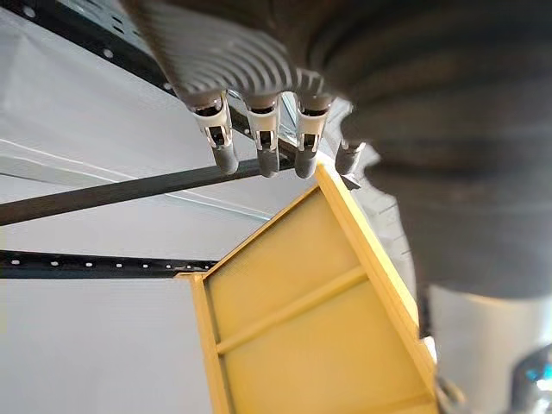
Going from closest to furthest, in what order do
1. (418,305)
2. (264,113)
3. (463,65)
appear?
1. (463,65)
2. (418,305)
3. (264,113)

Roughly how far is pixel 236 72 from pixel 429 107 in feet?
0.276

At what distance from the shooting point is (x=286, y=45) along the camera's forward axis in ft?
0.282

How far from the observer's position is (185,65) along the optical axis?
0.103 m

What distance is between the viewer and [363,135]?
0.258ft

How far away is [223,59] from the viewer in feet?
0.327

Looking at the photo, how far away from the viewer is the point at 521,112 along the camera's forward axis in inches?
1.80

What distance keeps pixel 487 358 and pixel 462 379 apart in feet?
0.053

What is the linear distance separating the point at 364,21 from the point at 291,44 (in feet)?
0.085

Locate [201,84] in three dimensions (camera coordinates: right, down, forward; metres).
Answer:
(-0.037, -0.059, 0.117)

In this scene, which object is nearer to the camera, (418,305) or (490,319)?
(490,319)

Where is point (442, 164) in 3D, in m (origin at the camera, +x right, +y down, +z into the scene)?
(0.031, -0.010, 0.050)

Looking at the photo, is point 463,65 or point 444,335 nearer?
point 463,65

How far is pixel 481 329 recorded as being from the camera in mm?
61

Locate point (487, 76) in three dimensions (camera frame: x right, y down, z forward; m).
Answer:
(0.036, -0.024, 0.046)

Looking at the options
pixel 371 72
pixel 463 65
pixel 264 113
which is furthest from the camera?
pixel 264 113

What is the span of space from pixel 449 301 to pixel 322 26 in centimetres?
8.4

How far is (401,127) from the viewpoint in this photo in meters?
0.057

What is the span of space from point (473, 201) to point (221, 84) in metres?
0.110

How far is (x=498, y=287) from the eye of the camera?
2.15 inches

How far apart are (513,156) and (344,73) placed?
0.169 ft

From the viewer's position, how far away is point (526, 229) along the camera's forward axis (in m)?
0.051

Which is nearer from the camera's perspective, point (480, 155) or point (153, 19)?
point (480, 155)
